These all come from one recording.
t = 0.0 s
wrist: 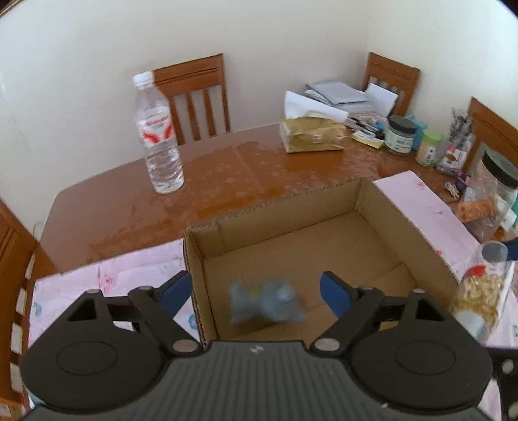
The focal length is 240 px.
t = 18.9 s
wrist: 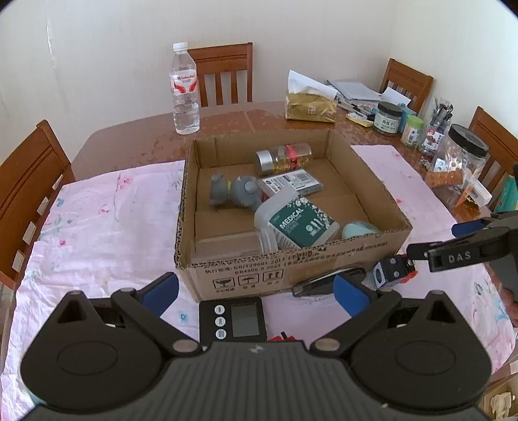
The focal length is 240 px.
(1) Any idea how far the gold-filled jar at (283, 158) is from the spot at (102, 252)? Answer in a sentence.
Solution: The distance from the gold-filled jar at (283, 158) to the spot at (102, 252) is 302 millimeters.
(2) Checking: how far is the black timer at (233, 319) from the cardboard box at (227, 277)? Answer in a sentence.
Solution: distance from the black timer at (233, 319) to the cardboard box at (227, 277) is roughly 53 millimeters
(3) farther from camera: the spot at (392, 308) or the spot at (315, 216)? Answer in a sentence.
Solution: In terms of distance to the camera, between the spot at (392, 308) and the spot at (315, 216) the larger belongs to the spot at (315, 216).
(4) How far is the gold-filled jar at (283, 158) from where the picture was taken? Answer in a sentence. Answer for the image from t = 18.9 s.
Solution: The gold-filled jar at (283, 158) is at a depth of 362 millimeters.
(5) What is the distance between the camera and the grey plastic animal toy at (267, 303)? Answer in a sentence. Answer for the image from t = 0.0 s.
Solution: From where the picture was taken, the grey plastic animal toy at (267, 303) is about 212 millimeters away.
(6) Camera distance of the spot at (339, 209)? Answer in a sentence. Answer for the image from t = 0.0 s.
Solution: The spot at (339, 209) has a depth from the camera of 329 millimeters.
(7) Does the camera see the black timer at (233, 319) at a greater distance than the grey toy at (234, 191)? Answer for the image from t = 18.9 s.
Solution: no
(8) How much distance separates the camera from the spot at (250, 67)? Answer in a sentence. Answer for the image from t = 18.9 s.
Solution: The spot at (250, 67) sits 1066 millimeters from the camera.
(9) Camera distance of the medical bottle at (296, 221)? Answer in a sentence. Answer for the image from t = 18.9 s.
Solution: The scene depth at the medical bottle at (296, 221) is 259 millimeters.
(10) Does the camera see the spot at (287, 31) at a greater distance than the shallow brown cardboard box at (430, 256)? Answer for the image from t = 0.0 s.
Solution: yes
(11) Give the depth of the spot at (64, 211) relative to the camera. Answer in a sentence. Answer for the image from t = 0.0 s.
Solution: Measured from the camera, the spot at (64, 211) is 410 millimeters away.
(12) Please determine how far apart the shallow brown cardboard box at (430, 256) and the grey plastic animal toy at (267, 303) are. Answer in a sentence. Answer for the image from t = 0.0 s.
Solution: From the shallow brown cardboard box at (430, 256) to the grey plastic animal toy at (267, 303) it is 186 millimeters.
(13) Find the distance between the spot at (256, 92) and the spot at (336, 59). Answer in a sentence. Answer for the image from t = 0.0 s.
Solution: The vector from the spot at (256, 92) to the spot at (336, 59) has a length of 536 millimeters.
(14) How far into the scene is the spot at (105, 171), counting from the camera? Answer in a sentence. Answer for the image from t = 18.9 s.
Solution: The spot at (105, 171) appears at a camera distance of 433 millimeters.
